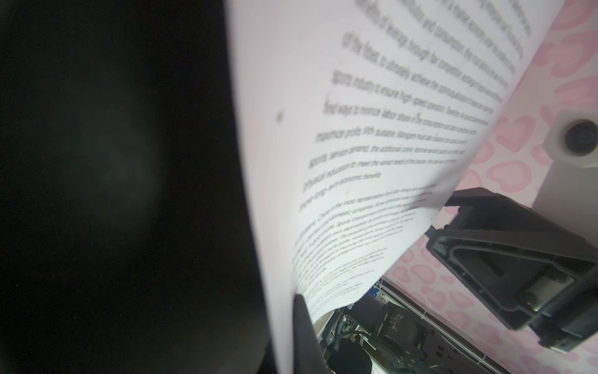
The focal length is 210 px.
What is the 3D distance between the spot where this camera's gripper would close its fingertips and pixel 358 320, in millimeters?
420

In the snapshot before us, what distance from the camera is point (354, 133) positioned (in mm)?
70

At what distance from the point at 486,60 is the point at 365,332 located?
0.47 m

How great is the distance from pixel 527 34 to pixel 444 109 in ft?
0.19

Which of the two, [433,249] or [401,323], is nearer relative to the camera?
[433,249]

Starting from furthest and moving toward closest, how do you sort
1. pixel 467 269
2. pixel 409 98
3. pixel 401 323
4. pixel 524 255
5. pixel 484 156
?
pixel 484 156
pixel 401 323
pixel 467 269
pixel 524 255
pixel 409 98

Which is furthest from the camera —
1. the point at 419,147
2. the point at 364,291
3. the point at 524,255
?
the point at 364,291

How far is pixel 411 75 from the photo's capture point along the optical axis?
0.237 ft

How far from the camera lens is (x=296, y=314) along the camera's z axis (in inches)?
3.09

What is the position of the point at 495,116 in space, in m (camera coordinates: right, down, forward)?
(0.147, -0.048, 0.150)

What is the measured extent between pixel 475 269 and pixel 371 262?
0.235ft

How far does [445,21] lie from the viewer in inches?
2.69

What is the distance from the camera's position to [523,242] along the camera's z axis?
129 millimetres

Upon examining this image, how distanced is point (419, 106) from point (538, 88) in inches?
21.48

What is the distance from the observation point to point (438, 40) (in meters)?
0.07

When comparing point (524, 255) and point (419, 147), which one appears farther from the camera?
point (524, 255)

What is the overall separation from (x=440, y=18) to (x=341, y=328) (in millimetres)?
516

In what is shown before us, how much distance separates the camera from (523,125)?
0.43m

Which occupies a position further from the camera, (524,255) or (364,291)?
(364,291)

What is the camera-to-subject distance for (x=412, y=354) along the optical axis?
360 millimetres

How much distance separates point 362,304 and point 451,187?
0.34m

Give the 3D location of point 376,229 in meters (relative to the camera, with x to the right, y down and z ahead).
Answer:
(0.057, 0.027, 0.141)

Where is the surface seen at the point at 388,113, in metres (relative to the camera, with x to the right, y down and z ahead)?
(0.035, -0.025, 0.075)

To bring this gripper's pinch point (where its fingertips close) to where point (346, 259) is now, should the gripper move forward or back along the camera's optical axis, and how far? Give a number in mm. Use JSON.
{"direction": "forward", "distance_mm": 46}

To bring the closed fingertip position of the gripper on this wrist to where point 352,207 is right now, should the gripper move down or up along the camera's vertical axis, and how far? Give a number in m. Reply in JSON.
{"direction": "up", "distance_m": 0.042}

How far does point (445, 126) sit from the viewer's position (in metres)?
0.11

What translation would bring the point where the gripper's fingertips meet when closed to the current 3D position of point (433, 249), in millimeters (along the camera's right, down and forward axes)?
(101, -10, 54)
